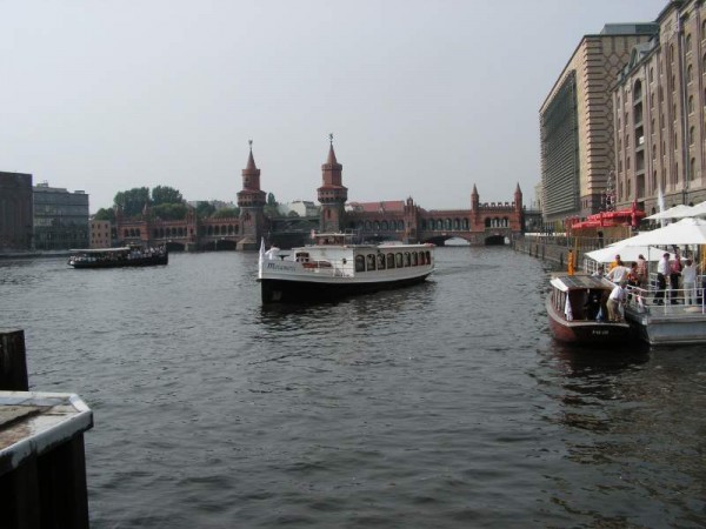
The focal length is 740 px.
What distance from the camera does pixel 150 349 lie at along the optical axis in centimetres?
2864

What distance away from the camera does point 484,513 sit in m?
11.3

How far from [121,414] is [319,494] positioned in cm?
760

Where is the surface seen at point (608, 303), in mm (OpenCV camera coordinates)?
(8102, 1248, 23531)

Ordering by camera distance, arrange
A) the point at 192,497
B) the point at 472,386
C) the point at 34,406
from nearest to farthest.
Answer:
the point at 34,406, the point at 192,497, the point at 472,386

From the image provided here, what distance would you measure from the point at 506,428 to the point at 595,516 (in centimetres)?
450

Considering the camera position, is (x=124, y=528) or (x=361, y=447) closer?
(x=124, y=528)

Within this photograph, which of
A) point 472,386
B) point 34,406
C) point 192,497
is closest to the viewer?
point 34,406

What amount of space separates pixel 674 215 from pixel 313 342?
1600cm

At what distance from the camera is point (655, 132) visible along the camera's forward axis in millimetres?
66438

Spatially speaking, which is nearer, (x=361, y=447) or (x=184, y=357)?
(x=361, y=447)

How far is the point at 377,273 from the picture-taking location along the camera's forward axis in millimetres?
51188

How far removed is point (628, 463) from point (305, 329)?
20.6m

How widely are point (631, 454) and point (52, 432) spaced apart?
32.7 ft

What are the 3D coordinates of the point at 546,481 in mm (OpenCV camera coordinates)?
(3241, 3635, 12445)

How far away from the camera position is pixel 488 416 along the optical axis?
16.5 metres

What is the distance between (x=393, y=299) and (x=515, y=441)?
104 ft

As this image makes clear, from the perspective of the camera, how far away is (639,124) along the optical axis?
2938 inches

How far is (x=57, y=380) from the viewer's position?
22.9 meters

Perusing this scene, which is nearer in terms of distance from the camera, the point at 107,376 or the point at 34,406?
the point at 34,406

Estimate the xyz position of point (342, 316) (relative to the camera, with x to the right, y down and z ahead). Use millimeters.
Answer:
(-497, 2602, 36938)

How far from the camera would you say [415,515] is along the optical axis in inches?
444

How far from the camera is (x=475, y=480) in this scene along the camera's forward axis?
12.6 metres
